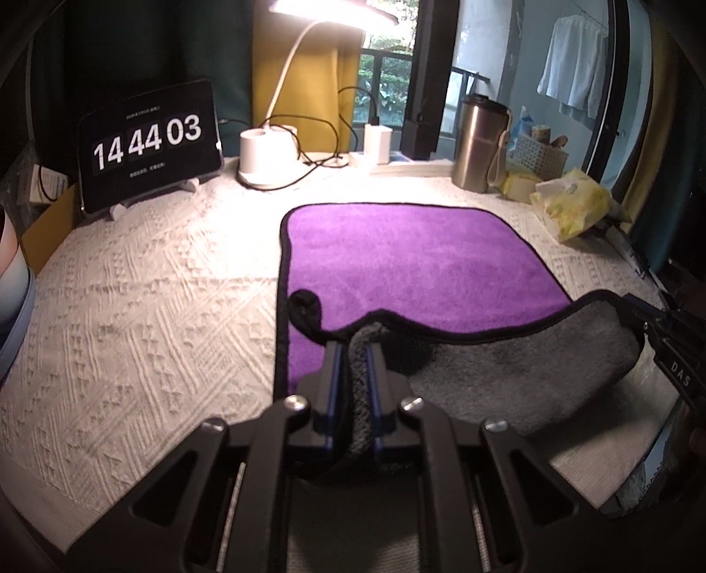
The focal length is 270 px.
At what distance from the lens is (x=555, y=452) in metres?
0.099

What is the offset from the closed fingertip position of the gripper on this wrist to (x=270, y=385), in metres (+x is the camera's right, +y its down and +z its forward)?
(-0.051, 0.027, 0.027)

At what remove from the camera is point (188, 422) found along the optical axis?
128 millimetres

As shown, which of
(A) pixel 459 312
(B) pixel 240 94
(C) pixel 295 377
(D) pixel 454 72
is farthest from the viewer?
(D) pixel 454 72

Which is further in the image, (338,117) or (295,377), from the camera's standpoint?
(338,117)

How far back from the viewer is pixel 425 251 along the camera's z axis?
0.266 m

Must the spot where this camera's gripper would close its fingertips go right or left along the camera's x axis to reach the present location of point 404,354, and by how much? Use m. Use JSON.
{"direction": "right", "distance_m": 0.028}

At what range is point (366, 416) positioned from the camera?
0.107 meters

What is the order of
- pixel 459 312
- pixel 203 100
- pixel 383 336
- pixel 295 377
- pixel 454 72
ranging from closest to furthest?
pixel 383 336
pixel 295 377
pixel 459 312
pixel 203 100
pixel 454 72

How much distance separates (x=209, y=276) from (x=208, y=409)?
124mm

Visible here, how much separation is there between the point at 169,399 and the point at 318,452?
132 mm

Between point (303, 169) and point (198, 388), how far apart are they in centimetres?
35.5

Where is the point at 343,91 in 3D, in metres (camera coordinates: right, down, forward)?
(-0.012, -0.319, 0.363)

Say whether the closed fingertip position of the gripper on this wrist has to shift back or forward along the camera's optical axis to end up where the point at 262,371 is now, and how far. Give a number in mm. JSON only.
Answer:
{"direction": "forward", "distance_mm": 32}

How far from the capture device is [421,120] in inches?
15.21

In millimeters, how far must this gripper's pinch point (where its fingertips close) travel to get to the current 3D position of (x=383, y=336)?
20

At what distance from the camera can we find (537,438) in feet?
0.338

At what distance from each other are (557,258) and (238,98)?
0.556 metres

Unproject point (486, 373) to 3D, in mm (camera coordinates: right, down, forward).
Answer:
(75, 48, 131)

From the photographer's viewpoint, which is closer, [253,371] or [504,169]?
[253,371]

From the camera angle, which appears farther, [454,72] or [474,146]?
[454,72]

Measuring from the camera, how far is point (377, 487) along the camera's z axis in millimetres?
96

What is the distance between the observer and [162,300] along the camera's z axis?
19.3cm

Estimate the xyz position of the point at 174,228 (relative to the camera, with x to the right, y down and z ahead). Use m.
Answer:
(-0.210, -0.068, 0.268)

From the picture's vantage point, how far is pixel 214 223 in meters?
0.279

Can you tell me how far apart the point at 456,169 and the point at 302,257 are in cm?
33.4

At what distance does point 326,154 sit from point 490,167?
0.288m
